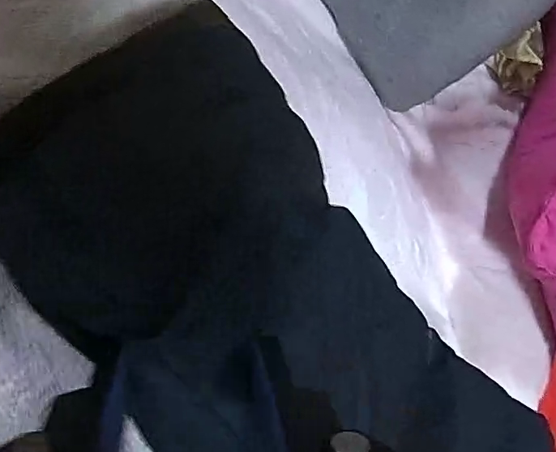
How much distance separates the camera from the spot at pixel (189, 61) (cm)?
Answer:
13.9cm
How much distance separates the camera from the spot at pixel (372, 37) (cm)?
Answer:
28.9cm
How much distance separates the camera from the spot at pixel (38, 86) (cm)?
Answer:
11.8cm
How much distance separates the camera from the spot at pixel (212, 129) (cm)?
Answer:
13.5cm
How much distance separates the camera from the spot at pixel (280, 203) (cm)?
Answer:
14.5cm
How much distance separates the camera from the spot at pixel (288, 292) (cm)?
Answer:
14.0cm
